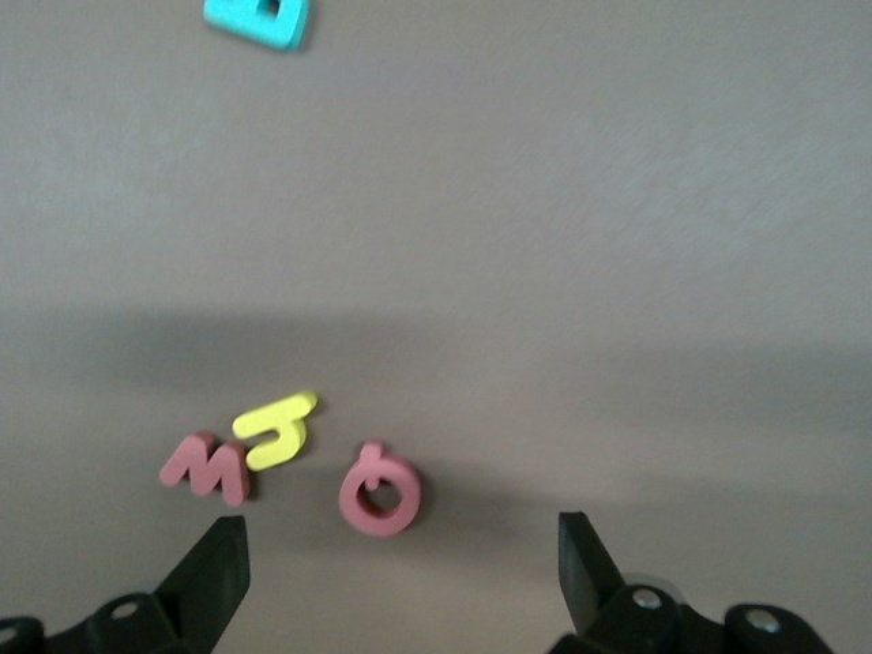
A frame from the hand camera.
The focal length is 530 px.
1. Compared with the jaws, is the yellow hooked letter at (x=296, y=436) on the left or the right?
Left.
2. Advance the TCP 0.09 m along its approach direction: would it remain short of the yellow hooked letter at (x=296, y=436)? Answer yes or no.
No.
